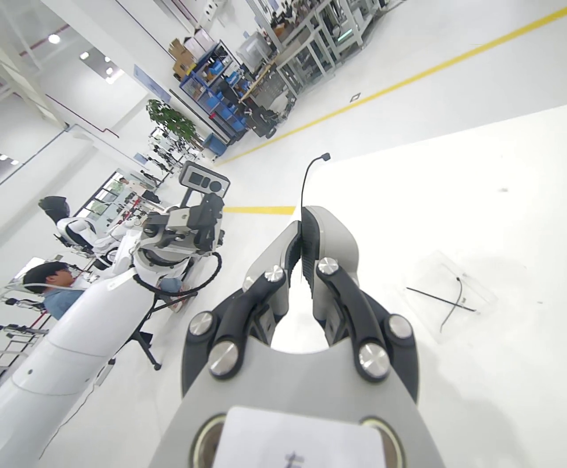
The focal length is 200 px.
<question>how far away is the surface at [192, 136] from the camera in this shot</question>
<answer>around 16.2 feet</answer>
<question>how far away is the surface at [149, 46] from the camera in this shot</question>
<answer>around 12.6 feet</answer>
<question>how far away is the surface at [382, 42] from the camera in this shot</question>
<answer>around 9.1 feet</answer>
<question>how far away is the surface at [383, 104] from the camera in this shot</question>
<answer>around 6.4 feet</answer>
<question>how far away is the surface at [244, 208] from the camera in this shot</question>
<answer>around 8.6 feet</answer>
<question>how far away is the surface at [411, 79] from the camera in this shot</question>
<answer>around 6.2 feet</answer>
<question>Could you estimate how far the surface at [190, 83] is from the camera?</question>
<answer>around 13.5 feet</answer>
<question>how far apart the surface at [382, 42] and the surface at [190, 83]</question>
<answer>around 12.2 feet</answer>
